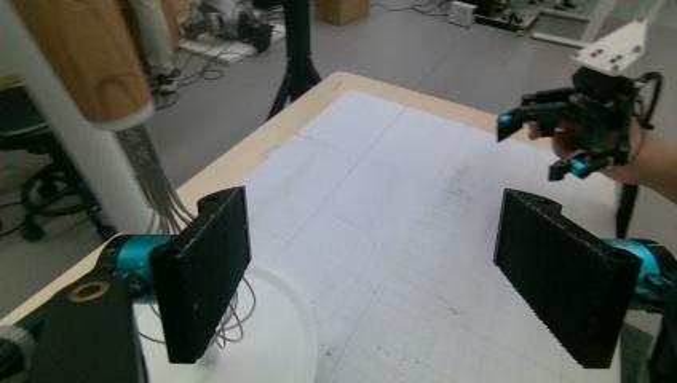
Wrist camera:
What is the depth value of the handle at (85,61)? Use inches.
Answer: 3.6in
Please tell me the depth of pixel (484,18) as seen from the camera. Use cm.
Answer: 296.7cm
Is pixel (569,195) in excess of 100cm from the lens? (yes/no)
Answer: No
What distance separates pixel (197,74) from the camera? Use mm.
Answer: 2096mm
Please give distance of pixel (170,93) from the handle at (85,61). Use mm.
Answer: 2082mm
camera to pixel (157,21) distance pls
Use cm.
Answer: 163.1cm
